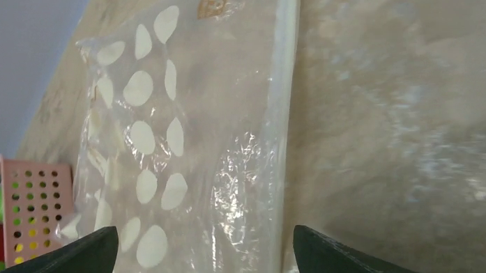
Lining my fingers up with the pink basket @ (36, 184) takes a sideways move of 8.3 in left.
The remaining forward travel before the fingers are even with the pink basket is 6.9 in.
